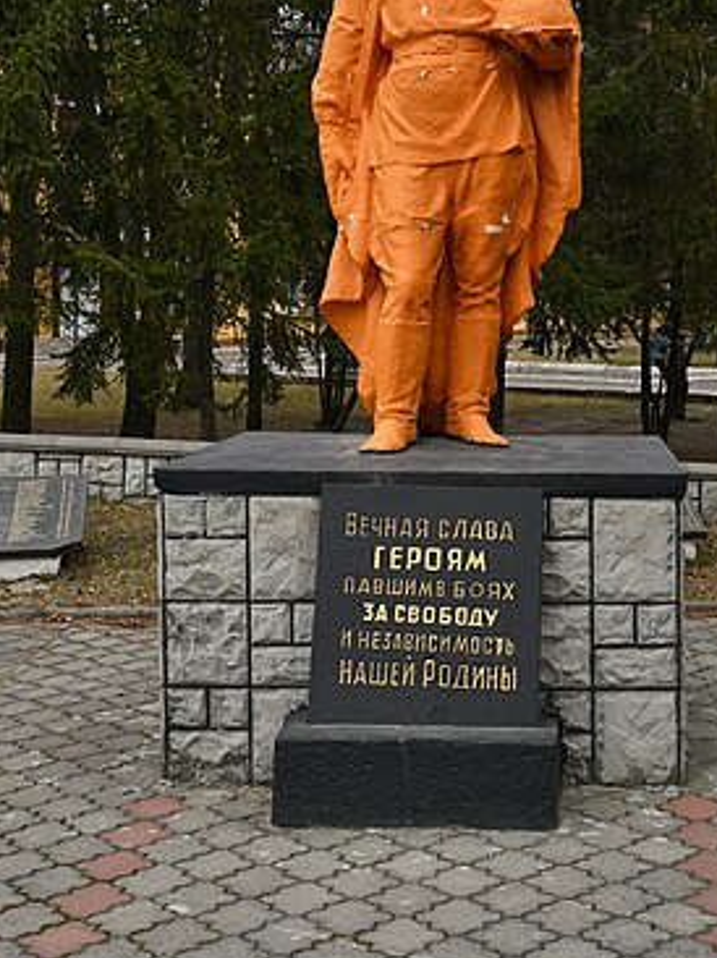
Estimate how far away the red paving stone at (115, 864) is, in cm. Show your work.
Edge pixels: (86, 871), (145, 858)
Physical span ~ 16.5 cm
Span in the image = sqrt((145 - 86)**2 + (871 - 858)**2) = 60 px
Focal length ~ 1570 px
Distance from the camera = focal length * physical span / span in the image = 1570 * 16.5 / 60 = 431.8 cm
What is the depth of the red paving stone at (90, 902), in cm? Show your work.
Edge pixels: (61, 915), (120, 884)
Physical span ~ 17.0 cm
Span in the image = sqrt((120 - 61)**2 + (915 - 884)**2) = 67 px
Distance from the camera = focal length * physical span / span in the image = 1570 * 17.0 / 67 = 398.4 cm
